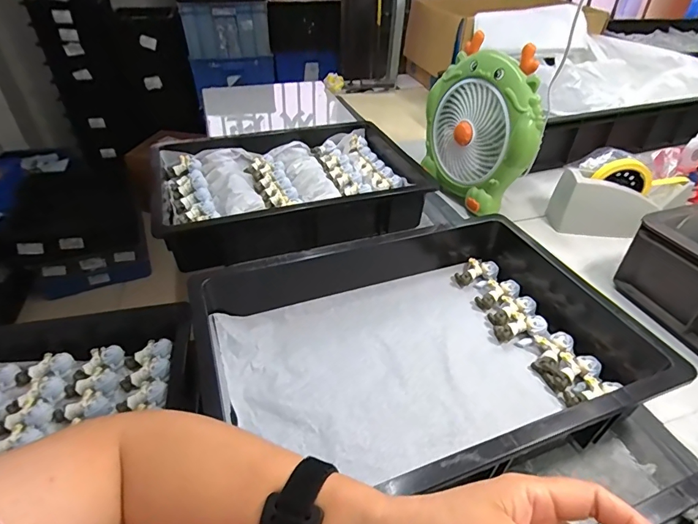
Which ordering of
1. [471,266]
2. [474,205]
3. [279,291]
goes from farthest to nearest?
1. [474,205]
2. [471,266]
3. [279,291]

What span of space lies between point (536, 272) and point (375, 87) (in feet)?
3.06

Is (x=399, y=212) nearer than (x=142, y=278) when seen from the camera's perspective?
Yes

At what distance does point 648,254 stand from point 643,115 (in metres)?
0.48

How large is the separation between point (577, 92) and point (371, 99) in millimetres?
603

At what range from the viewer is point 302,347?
0.49 meters

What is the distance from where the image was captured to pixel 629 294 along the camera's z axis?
579mm

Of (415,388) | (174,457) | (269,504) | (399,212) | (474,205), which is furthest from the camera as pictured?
(474,205)

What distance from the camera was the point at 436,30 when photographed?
126.9cm

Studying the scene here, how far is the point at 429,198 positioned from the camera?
74.6 cm

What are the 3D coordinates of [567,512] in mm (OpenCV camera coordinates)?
(113, 129, 213)

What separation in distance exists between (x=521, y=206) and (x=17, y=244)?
2203 mm

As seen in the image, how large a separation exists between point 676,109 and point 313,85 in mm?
2086

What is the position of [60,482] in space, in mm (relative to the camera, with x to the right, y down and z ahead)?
(-158, 121, 227)

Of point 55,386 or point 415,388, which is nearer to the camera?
point 415,388

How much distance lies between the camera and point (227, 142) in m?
0.84

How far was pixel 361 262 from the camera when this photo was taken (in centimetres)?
54.1

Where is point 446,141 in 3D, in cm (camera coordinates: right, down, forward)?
(18.3, -22.8, 78.0)

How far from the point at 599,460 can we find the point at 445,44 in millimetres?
1245

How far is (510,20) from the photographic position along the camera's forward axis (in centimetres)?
103.0

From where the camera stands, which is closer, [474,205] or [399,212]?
[399,212]

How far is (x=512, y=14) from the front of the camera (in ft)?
3.40

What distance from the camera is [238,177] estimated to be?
2.398 feet
